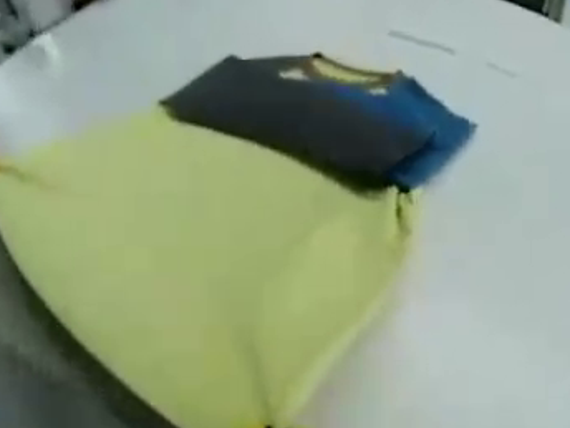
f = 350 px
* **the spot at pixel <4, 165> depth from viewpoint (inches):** 11.0
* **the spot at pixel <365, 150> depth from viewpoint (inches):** 12.3
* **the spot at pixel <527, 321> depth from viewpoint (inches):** 7.8
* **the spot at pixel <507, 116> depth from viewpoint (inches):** 14.0
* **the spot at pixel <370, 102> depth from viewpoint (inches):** 14.6
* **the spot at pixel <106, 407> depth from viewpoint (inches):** 7.5
